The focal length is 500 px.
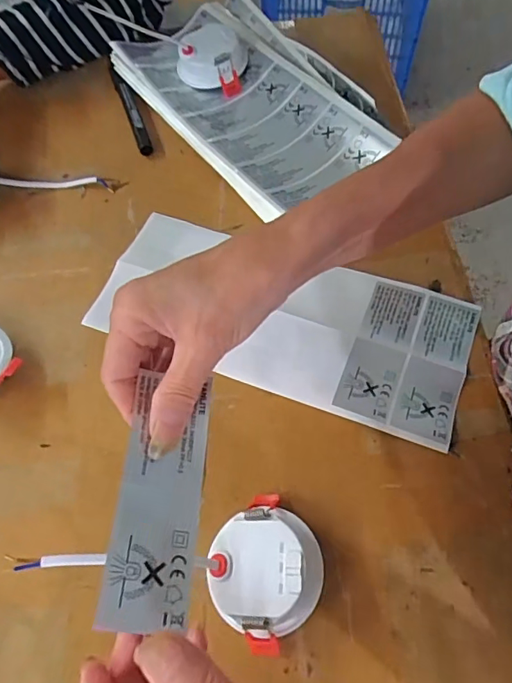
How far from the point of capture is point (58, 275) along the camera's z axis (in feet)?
1.424

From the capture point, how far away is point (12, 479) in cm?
35.4

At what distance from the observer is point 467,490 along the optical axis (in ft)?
1.092

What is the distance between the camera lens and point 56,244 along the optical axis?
449 mm

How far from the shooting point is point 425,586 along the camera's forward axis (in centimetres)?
30.9

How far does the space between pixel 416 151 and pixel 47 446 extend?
31.9 centimetres

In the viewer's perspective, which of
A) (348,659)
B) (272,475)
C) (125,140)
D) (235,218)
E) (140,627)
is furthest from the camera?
(125,140)

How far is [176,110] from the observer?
1.582 feet

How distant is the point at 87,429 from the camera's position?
0.365m

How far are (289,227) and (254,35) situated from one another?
0.392 meters

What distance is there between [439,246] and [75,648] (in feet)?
1.305

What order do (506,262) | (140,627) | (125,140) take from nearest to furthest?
(140,627) → (125,140) → (506,262)

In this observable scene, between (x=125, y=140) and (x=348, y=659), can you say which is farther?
(x=125, y=140)

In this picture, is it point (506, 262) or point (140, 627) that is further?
point (506, 262)

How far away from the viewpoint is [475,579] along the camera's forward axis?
1.016ft

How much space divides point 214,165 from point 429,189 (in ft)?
0.771

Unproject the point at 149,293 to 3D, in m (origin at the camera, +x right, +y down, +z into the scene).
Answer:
(-0.052, -0.024, 0.241)

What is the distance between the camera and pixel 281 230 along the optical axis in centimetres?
24.7

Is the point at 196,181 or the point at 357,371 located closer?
the point at 357,371

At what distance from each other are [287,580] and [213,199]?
338 mm

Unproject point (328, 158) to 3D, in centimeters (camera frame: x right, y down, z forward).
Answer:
(6.6, -16.7, 45.4)

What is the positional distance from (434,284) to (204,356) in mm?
250

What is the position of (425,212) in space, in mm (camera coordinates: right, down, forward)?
(104, -79, 308)
